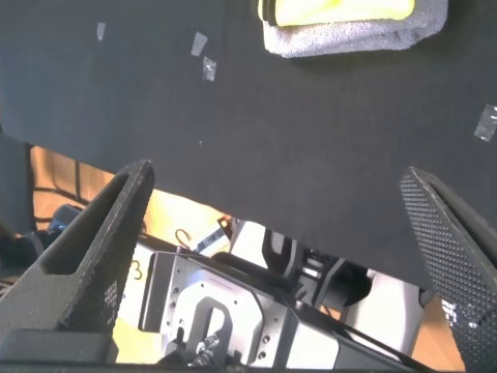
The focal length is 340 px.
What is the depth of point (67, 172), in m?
1.800
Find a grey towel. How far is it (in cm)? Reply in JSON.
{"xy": [378, 34], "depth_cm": 30.0}
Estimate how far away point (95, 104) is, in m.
0.576
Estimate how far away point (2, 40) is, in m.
0.694
